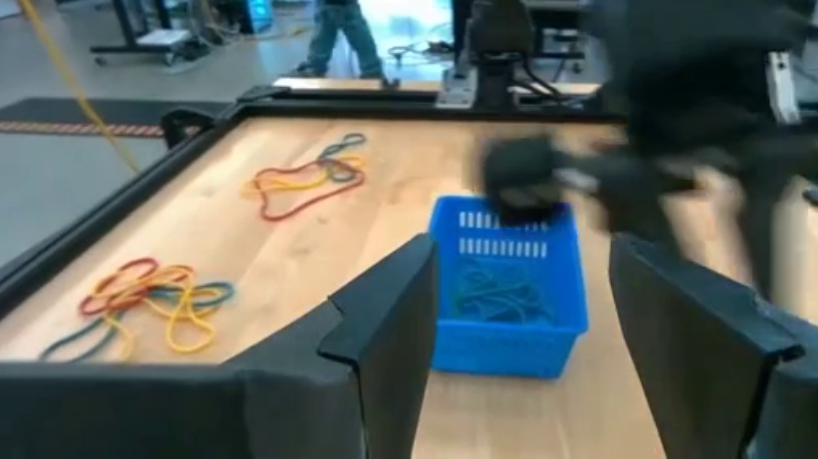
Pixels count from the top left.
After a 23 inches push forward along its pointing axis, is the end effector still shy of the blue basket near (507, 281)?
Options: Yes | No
No
